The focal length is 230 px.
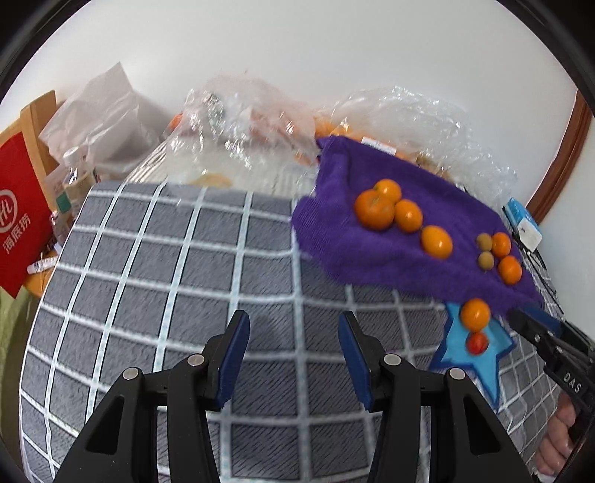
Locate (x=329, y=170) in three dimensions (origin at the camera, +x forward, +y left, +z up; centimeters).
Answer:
(21.5, -3.5, 8.7)

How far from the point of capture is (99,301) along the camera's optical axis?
0.115 metres

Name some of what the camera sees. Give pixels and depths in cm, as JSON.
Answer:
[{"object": "small red fruit", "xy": [477, 342], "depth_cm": 14.6}, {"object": "grey checked counter", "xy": [156, 268], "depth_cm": 14.4}]

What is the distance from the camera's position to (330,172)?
0.214m

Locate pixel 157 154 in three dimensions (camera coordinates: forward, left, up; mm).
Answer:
(247, 186, 141)

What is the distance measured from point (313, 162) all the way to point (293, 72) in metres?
0.243

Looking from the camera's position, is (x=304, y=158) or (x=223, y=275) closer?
(x=223, y=275)

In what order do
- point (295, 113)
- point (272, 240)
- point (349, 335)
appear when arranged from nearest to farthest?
1. point (349, 335)
2. point (272, 240)
3. point (295, 113)

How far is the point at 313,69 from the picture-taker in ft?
0.999

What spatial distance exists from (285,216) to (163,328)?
0.439 ft

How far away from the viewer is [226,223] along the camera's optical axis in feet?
0.592

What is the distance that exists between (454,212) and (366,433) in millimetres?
342

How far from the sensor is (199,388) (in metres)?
0.062

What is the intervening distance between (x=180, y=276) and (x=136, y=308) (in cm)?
4.0

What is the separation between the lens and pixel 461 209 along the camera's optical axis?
303 mm

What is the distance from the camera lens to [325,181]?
0.204 m

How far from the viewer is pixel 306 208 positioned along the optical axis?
0.148 meters

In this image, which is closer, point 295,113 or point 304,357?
point 304,357
